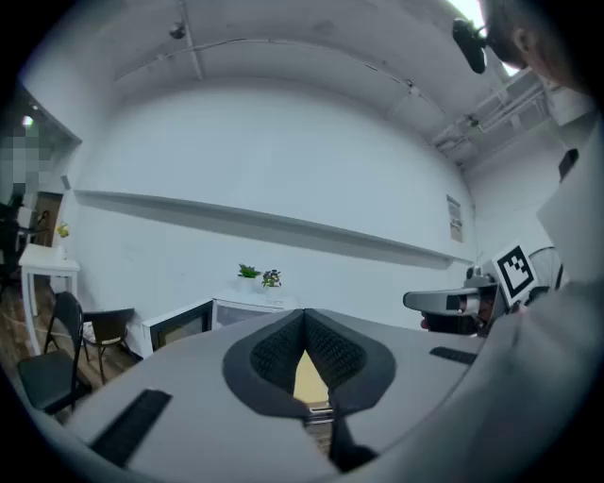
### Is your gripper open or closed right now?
The jaws are spread apart nearer the camera, with a gap between them, but their far tips appear to meet, so it looks closed or nearly so.

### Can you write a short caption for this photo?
A fisheye view past a gripper's dark jaws toward a pale wall with small potted plants.

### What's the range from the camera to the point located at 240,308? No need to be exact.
roughly 617 mm

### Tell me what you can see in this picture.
A wide, round-edged view shows dark textured gripper jaws in front, with potted plants on a white surface, dark chairs and a white table to the left, a black-and-white square marker to the right, part of a person at the upper right, and a large pale wall behind.

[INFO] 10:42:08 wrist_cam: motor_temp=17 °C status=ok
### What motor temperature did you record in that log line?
The log line gives a motor temperature of 17 °C.

